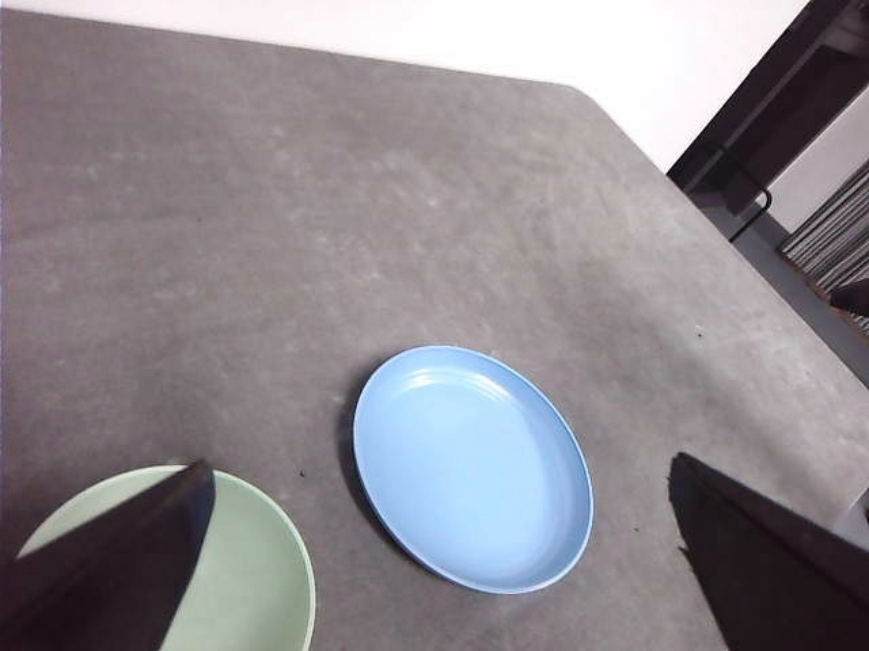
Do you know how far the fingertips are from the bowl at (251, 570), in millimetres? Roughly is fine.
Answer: 278 mm.
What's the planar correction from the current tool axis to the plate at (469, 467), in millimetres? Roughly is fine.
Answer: 18 mm right; 198 mm down.
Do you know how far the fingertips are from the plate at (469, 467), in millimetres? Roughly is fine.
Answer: 362 mm.
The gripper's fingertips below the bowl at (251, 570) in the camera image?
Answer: No.
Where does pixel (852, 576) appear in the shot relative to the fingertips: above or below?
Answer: Below.
